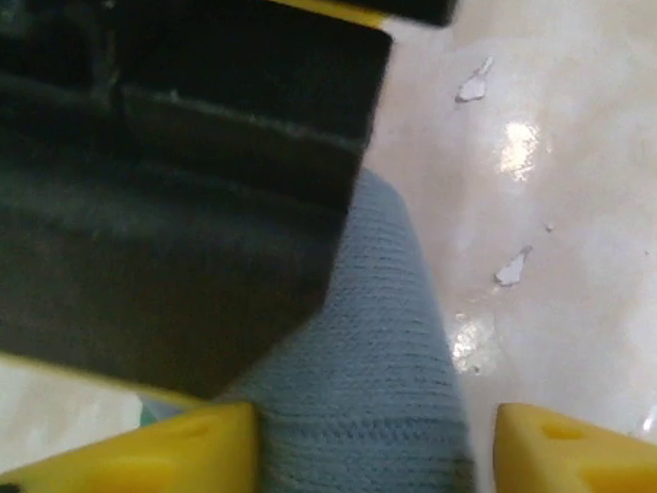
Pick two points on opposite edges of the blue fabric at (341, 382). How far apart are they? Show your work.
Physical size ≈ 3.3 cm
Edges: (251, 399), (449, 362)
Size in the image = √((449 − 251)² + (399 − 362)²) = 201 px
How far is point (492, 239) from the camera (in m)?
0.142
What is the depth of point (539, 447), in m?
0.074
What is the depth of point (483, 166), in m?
0.149
